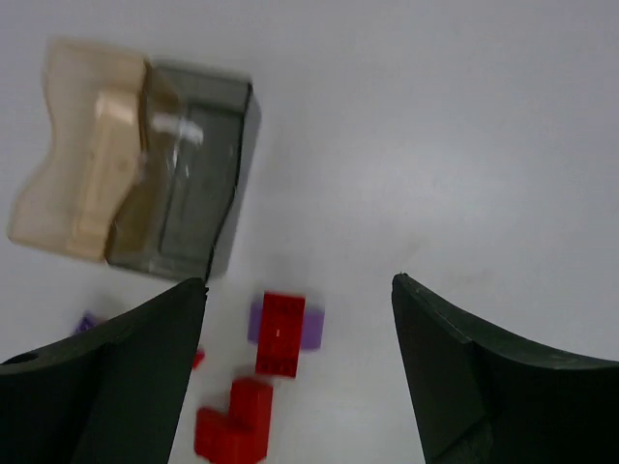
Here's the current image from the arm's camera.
Operator: In the left-right direction, how far is the purple lego @ 314,313 from the fingers, in cm?
Robot: 0.9 cm to the right
Operator: how far do the fingers have to go forward to get to the purple lego @ 314,313
Options: 5.9 cm | 8.3 cm
Robot: 8.3 cm
